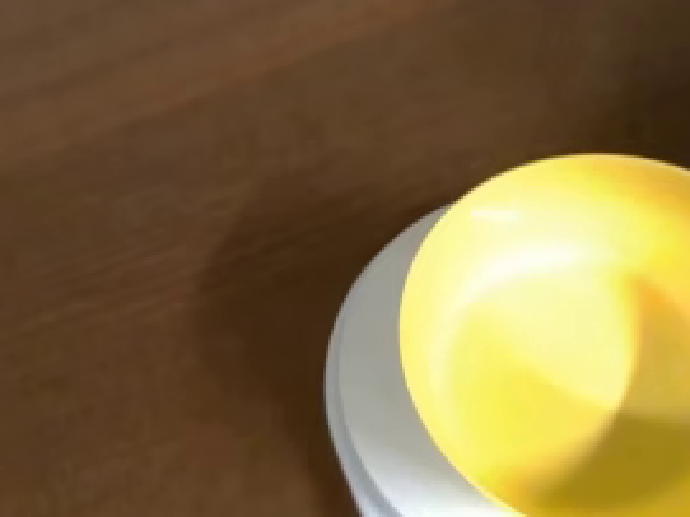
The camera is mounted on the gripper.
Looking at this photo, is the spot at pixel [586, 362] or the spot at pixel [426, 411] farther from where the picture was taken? the spot at pixel [586, 362]
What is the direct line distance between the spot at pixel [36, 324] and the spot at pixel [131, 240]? 5.7 centimeters
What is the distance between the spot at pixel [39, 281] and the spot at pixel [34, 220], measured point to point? 3.3 centimeters
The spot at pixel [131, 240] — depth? 36.7 centimeters
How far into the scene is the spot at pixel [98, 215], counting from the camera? 37.3 centimeters
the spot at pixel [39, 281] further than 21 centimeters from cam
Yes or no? yes
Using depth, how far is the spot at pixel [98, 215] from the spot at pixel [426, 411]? 19.6 centimeters
